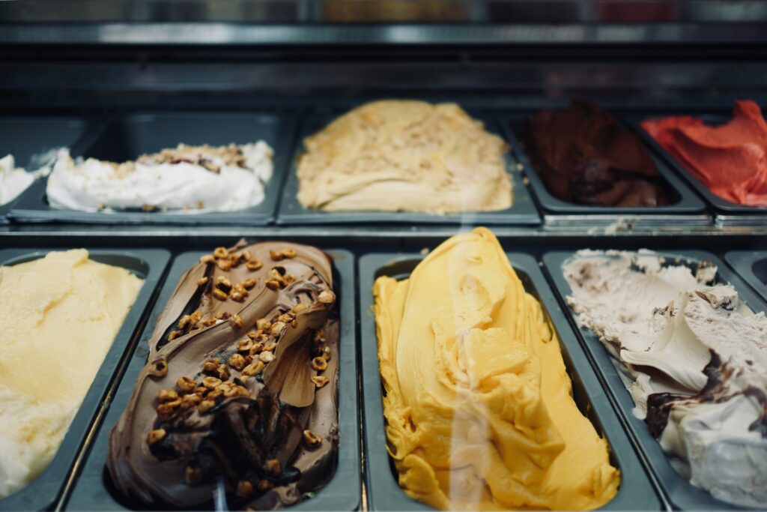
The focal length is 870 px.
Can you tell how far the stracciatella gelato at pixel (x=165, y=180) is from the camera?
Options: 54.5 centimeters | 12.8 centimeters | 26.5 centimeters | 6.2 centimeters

54.5 centimeters

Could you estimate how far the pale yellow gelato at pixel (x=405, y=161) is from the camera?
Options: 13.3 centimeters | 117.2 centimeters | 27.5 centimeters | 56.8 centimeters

56.8 centimeters

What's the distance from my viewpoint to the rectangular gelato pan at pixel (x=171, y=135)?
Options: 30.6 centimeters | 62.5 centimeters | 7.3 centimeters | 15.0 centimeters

62.5 centimeters

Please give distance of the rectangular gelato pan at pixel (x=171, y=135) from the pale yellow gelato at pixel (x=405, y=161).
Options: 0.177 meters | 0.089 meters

0.177 meters

